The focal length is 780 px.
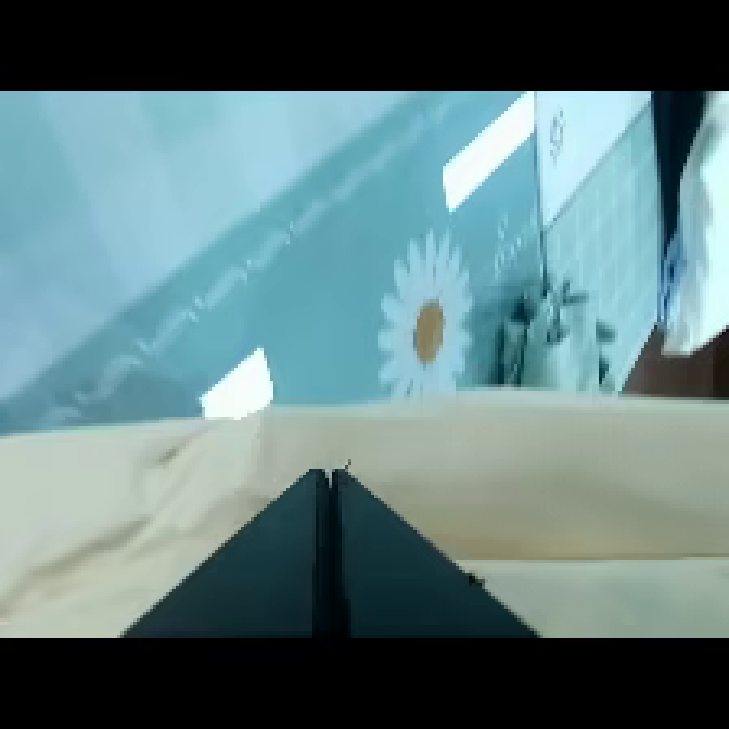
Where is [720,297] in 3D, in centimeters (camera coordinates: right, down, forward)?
(46.2, -9.6, 94.6)

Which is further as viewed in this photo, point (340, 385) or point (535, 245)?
point (535, 245)

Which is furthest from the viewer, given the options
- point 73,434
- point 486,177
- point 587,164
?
point 587,164

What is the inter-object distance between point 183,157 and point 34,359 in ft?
0.327

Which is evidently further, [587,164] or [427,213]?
[587,164]

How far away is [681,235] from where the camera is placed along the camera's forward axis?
0.897 meters

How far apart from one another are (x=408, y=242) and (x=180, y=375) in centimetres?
18.4

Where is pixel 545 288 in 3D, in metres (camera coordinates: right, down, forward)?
(0.169, -0.073, 0.642)

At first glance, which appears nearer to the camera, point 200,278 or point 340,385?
point 200,278

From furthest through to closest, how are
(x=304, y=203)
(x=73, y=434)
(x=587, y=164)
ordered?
1. (x=587, y=164)
2. (x=304, y=203)
3. (x=73, y=434)

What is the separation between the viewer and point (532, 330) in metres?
0.601

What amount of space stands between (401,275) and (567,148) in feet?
0.850

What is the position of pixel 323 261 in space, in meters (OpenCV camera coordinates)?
(-0.008, -0.059, 0.401)

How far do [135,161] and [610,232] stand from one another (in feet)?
1.880

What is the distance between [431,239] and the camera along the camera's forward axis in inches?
19.06

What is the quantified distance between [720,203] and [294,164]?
665 millimetres

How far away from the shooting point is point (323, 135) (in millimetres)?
379

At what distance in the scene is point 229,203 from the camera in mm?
338

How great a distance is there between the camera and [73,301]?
11.26 inches

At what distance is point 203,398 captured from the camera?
350 mm

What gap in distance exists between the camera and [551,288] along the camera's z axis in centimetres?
65.4

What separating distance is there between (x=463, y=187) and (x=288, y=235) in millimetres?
177

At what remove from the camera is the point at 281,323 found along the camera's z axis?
38.4cm
